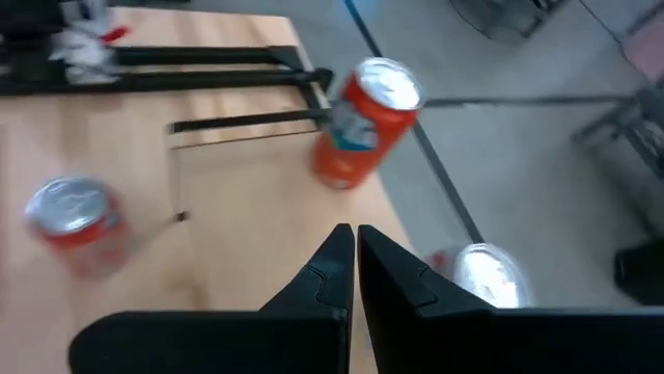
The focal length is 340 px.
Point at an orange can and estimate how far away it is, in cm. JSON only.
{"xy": [377, 107], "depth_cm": 24.9}
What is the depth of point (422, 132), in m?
1.95
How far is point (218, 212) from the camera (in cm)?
29.0
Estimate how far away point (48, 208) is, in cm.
26.8
